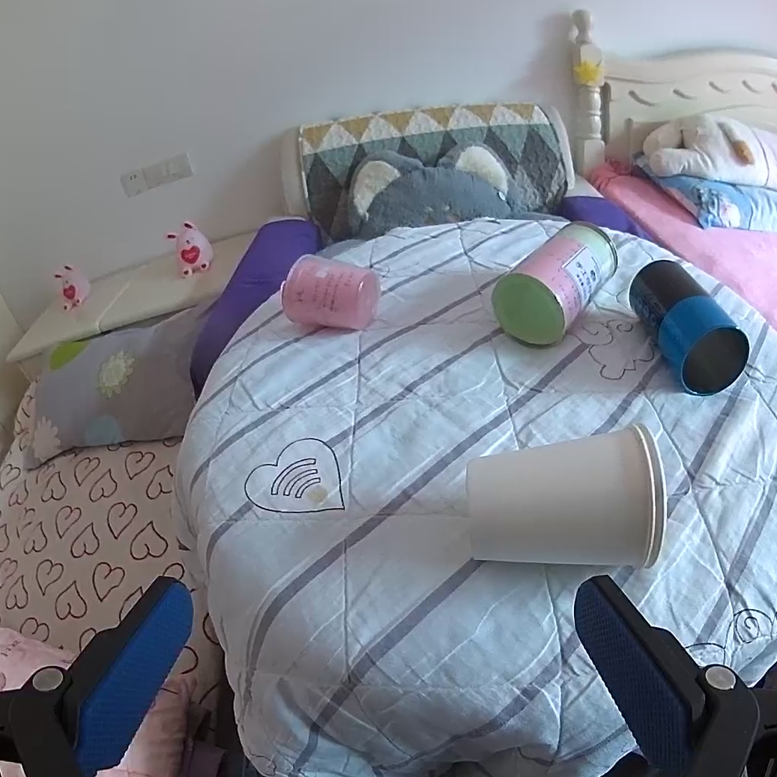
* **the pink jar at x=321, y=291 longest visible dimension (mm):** 83
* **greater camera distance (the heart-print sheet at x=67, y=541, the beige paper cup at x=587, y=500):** heart-print sheet
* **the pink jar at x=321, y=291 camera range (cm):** 37.4
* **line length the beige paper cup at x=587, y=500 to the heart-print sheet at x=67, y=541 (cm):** 104.4
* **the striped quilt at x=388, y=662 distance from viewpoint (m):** 0.212
